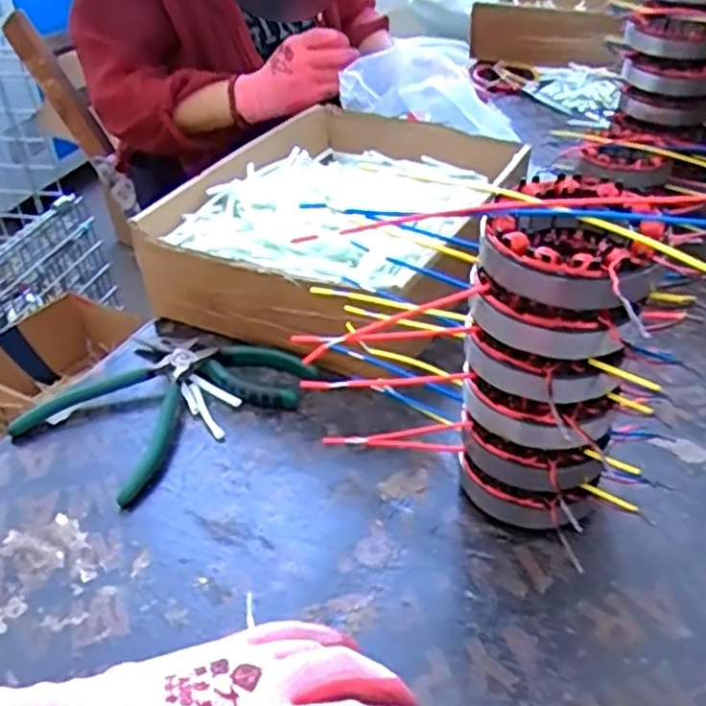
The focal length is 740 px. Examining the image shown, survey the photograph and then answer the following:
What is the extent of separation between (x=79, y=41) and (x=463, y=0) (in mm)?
753

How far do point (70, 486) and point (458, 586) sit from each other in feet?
0.845

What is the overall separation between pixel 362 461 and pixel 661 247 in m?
0.241

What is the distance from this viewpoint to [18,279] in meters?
1.221

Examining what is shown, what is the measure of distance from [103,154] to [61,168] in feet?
2.781

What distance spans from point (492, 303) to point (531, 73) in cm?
86.6

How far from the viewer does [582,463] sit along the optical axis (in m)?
0.412

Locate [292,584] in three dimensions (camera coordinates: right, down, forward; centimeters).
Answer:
(-3.5, 13.2, 42.0)

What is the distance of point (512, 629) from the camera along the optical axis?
39.5 centimetres

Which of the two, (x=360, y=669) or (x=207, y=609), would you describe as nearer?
(x=360, y=669)

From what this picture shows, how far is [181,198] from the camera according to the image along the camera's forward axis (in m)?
0.627

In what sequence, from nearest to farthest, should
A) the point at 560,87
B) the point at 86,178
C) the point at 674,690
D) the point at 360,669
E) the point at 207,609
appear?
the point at 360,669, the point at 674,690, the point at 207,609, the point at 560,87, the point at 86,178

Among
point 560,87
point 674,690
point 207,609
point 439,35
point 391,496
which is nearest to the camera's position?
point 674,690

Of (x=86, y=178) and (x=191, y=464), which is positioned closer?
(x=191, y=464)

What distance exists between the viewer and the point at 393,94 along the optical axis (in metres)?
0.779

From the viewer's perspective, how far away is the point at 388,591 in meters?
0.416

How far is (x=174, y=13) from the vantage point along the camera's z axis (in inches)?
35.99

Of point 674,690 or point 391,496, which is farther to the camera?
point 391,496

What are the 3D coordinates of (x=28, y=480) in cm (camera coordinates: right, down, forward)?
(-21.5, 8.4, 48.6)

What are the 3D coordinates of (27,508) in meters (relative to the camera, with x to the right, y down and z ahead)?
(-0.207, 0.099, 0.468)

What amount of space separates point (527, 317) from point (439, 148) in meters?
0.447

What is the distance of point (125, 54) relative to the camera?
0.957 m

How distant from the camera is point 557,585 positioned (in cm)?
41.6
